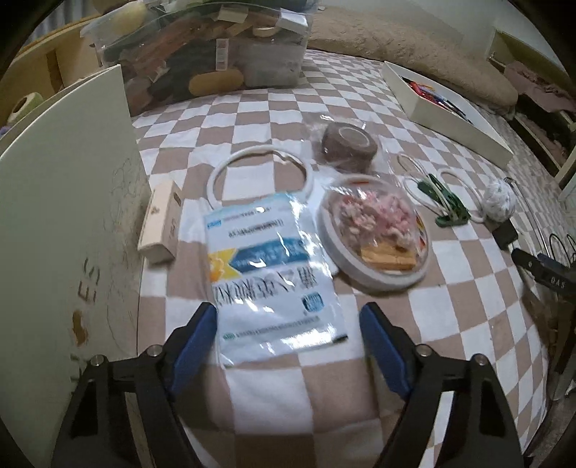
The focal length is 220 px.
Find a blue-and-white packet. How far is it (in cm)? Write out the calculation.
Pixel: (268, 273)
Edge pixels: (212, 292), (327, 263)
Span in the image = sqrt((327 - 212)^2 + (292 - 263)^2) = 119 px
True span: about 6.6 cm
Depth = focal length * true span / span in the image = 220 * 6.6 / 119 = 12.2 cm
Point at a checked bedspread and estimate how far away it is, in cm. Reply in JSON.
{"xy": [468, 288], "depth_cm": 13.0}
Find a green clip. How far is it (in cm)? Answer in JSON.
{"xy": [451, 203], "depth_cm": 16.0}
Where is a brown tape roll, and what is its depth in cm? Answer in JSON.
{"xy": [349, 145], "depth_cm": 16.3}
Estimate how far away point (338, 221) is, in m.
0.13
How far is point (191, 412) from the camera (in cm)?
8.2
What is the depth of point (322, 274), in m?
0.12
